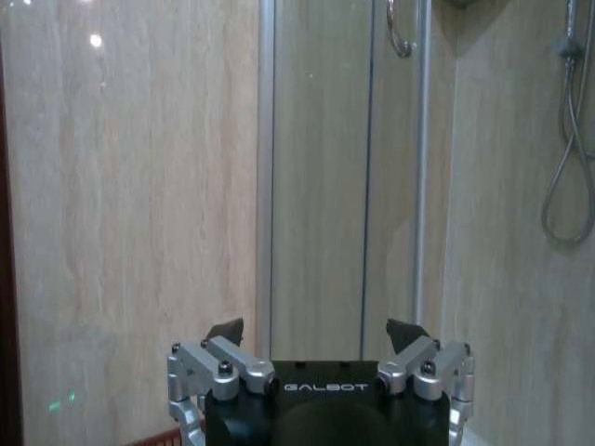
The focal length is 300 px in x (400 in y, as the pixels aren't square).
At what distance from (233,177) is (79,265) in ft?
1.196

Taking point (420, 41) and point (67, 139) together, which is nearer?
point (420, 41)

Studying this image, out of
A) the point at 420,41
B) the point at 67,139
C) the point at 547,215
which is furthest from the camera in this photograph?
the point at 547,215

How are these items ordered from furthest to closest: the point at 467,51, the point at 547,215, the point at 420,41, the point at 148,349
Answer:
the point at 467,51 > the point at 547,215 > the point at 148,349 > the point at 420,41

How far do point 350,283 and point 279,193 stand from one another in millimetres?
312

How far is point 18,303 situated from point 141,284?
8.39 inches

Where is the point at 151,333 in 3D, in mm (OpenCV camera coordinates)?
(-352, 189, 709)

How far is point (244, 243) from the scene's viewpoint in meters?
0.809

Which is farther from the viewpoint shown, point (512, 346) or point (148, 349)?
point (512, 346)

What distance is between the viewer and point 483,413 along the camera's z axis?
3.676ft

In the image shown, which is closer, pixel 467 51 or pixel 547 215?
pixel 547 215

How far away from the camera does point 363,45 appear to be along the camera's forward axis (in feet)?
1.652

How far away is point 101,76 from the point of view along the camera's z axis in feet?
2.060

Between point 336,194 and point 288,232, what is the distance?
0.650 ft

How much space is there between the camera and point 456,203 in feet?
3.918

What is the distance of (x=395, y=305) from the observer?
479mm

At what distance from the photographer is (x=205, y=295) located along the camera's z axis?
2.519ft

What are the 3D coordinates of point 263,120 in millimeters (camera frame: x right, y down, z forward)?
(-95, -207, 787)

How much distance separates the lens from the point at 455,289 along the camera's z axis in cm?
120.1

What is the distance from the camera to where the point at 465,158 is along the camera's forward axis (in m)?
1.173

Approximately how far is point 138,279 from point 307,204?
0.407m

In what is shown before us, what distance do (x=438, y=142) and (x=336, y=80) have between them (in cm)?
76.8

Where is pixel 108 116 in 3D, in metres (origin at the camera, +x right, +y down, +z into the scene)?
(-0.406, -0.174, 0.638)
